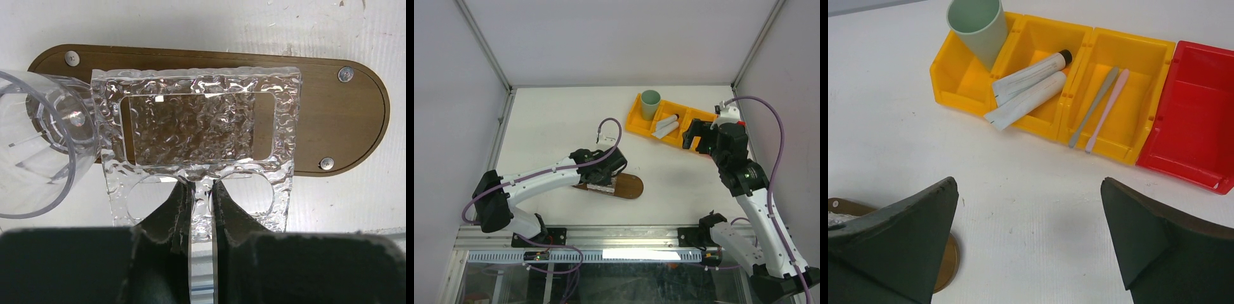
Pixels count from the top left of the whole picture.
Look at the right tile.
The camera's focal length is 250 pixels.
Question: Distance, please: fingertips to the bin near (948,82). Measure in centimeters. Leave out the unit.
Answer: 37.3

